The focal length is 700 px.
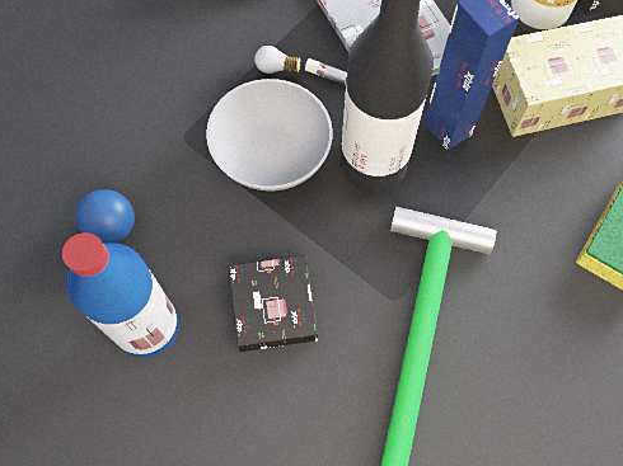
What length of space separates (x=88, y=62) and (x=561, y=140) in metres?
0.558

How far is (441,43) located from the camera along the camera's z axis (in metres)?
0.844

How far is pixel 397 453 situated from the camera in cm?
64.8

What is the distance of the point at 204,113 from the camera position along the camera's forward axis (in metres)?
0.821

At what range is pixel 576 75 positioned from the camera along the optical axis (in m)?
0.763

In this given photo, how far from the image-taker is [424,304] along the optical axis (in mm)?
706

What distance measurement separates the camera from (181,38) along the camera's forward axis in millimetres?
861

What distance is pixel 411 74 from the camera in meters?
0.598

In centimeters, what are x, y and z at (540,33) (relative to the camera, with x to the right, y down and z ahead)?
(25.7, -22.3, 78.5)

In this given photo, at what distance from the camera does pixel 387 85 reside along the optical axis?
1.978ft

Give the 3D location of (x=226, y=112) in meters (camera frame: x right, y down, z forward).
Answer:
(-0.092, -0.132, 0.789)
